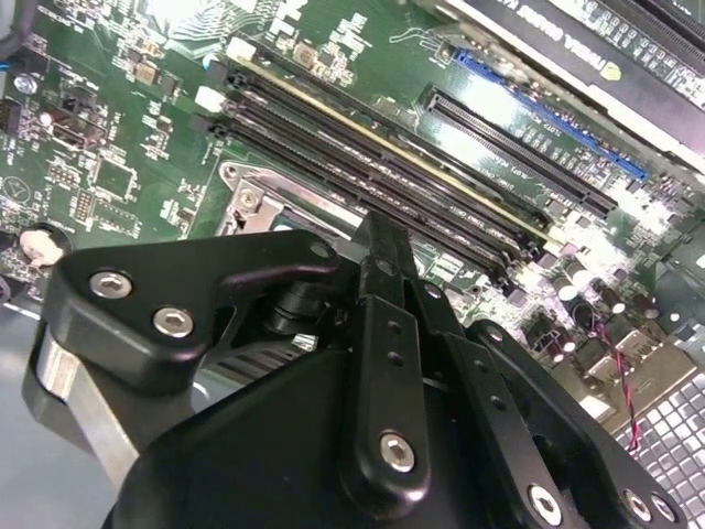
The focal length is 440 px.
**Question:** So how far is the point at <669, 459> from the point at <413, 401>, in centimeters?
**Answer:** ~21.2 cm

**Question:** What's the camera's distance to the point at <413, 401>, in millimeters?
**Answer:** ~77 mm

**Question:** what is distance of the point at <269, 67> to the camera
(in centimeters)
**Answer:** ~16.3 cm

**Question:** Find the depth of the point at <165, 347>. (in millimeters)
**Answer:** ~68 mm

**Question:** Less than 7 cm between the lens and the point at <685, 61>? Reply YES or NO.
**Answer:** NO

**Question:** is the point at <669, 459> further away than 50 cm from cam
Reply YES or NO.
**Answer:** NO

